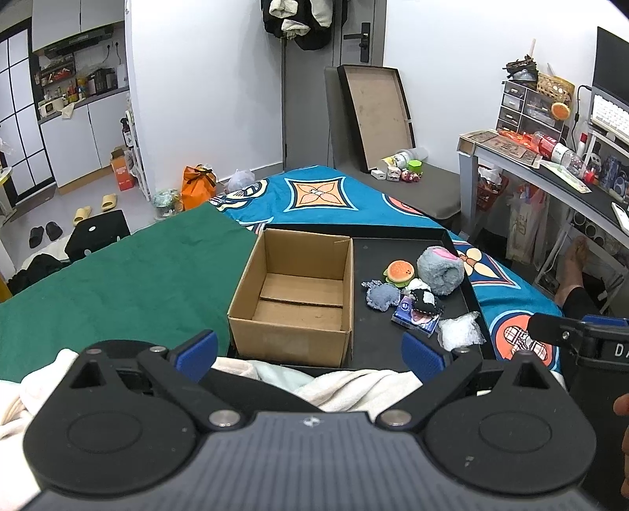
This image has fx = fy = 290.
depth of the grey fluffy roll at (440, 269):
487 mm
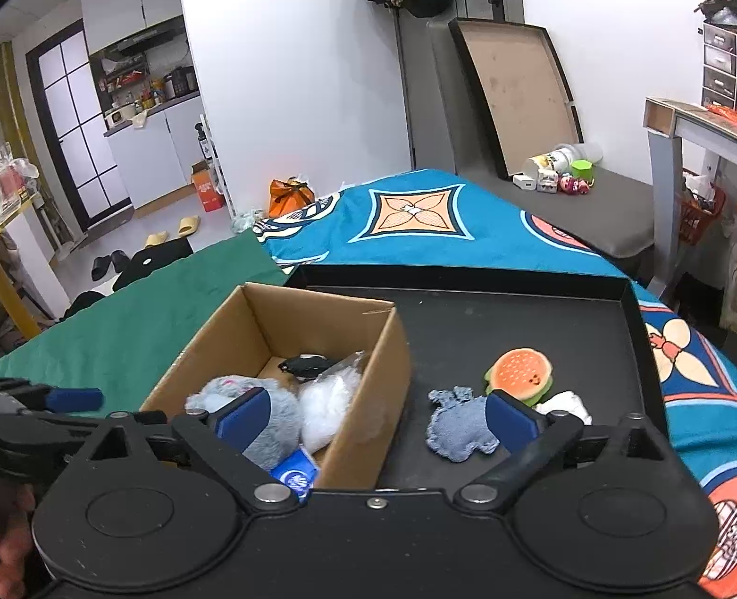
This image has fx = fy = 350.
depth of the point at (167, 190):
2346 mm
